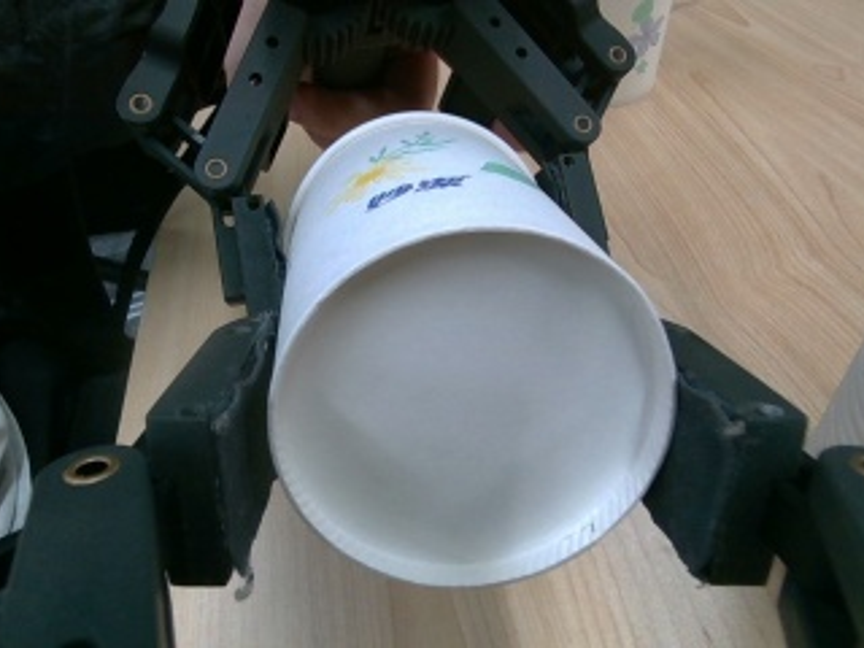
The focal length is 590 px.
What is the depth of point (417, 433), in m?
0.077
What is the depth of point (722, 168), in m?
0.295
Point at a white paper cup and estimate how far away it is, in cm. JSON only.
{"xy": [473, 395], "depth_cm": 7.7}
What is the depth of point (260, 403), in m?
0.080
